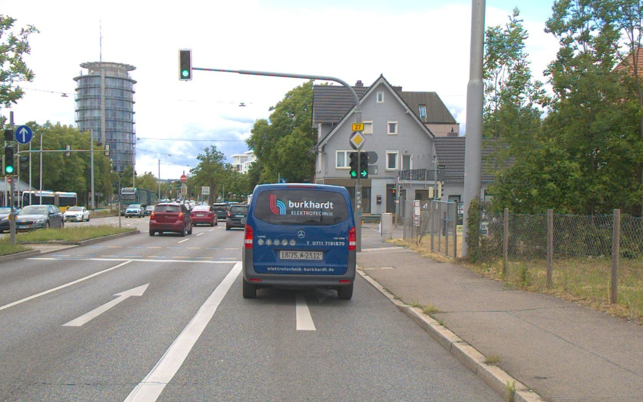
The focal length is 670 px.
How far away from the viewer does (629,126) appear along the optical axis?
52.8 ft

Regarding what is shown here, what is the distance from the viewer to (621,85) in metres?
15.3

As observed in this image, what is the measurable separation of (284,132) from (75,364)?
227 ft

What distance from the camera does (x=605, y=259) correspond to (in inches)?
605

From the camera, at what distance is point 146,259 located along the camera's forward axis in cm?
1902

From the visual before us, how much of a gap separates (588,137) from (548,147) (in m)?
0.97

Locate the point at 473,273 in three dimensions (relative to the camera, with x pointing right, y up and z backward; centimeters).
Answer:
(322, -147, -1439)

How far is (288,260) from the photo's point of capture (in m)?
10.2

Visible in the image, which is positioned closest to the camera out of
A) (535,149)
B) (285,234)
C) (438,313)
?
(438,313)

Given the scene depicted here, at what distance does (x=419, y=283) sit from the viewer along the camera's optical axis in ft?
43.8

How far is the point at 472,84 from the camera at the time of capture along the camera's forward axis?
16.1m

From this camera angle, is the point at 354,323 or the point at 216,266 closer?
the point at 354,323

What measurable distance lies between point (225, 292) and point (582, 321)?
603 cm

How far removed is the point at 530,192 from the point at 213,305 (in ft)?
28.5

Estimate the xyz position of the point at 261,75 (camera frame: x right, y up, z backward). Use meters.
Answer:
(-2.01, 4.01, -22.51)

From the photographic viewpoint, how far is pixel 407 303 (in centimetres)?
1023

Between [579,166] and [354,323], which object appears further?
[579,166]

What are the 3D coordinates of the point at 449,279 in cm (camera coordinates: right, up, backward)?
(256, -151, -1353)

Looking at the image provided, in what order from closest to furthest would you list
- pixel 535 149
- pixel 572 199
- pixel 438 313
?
pixel 438 313
pixel 572 199
pixel 535 149

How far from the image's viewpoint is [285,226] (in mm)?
10191

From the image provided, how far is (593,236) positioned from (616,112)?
9.24 feet

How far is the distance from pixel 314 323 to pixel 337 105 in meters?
54.1

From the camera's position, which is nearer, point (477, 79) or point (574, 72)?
point (477, 79)
